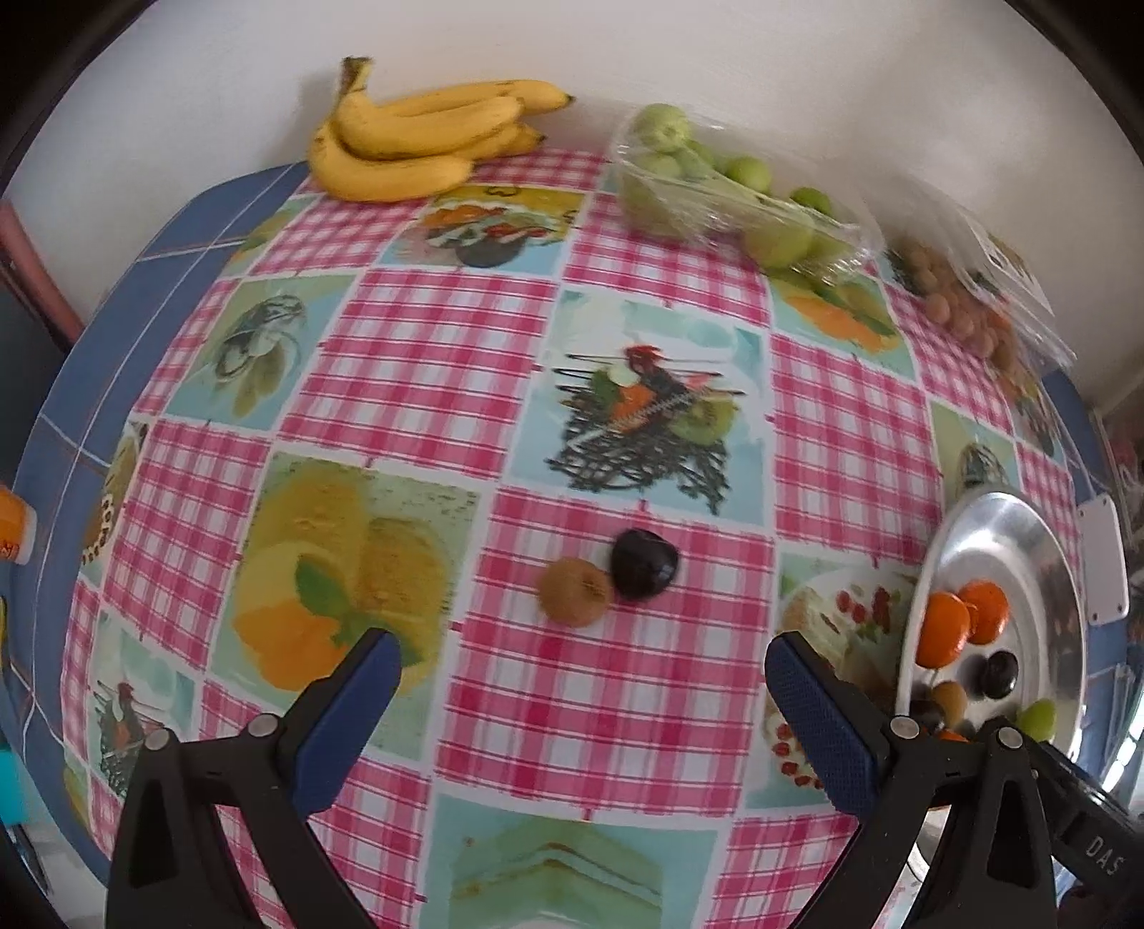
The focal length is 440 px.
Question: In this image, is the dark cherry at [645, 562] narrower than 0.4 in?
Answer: No.

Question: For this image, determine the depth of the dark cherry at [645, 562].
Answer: Approximately 6.1 in.

